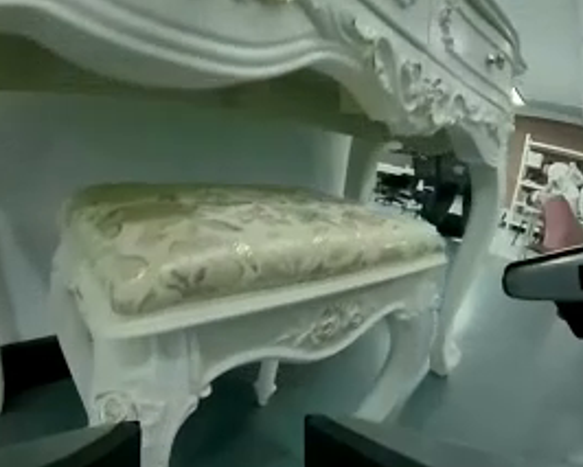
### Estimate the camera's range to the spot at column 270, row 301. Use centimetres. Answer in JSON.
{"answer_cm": 18.6}

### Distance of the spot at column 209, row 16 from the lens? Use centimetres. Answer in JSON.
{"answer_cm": 14.1}

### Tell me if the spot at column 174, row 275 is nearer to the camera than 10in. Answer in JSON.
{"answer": true}

